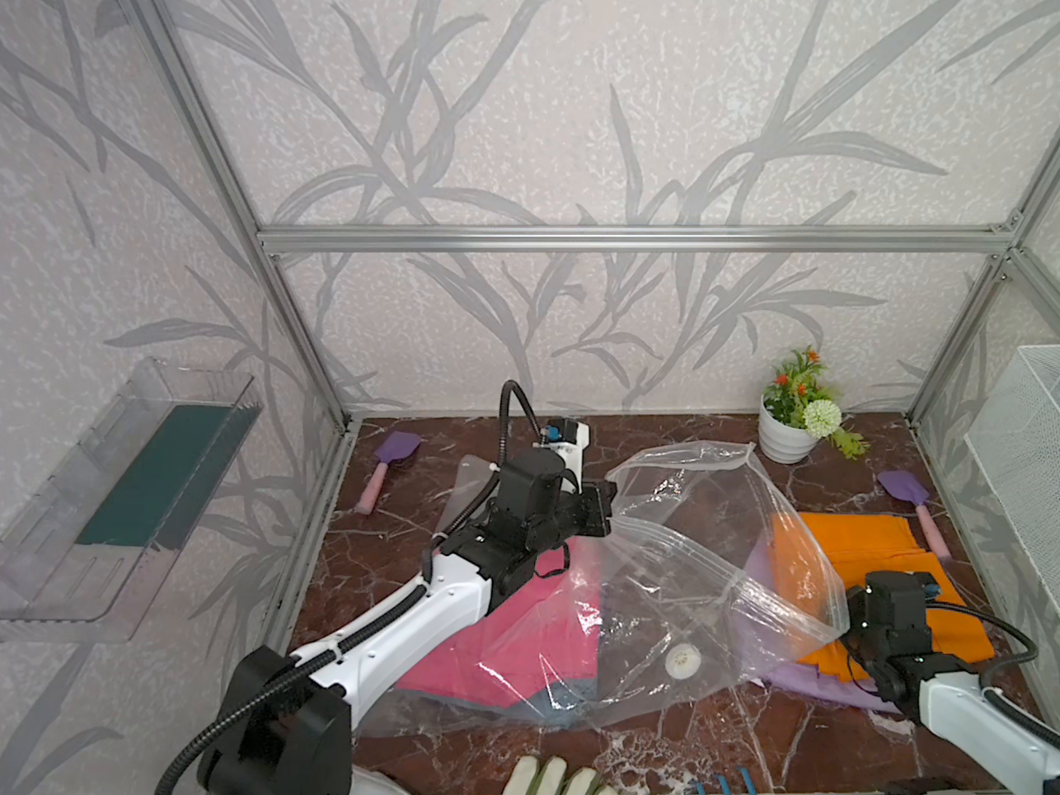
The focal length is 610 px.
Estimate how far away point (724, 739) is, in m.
0.84
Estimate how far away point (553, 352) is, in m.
1.17
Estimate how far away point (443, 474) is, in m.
1.14
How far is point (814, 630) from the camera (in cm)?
73.6
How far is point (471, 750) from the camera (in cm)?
82.9
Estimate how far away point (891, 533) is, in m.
1.02
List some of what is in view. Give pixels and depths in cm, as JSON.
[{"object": "white pot artificial plant", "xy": [797, 411], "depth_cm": 103.9}]
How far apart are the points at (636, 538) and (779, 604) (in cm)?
19.8
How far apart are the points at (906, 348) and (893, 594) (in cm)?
65.1
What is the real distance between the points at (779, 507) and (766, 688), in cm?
26.9
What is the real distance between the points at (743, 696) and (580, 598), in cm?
27.5
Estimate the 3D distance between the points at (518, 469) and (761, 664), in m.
0.39
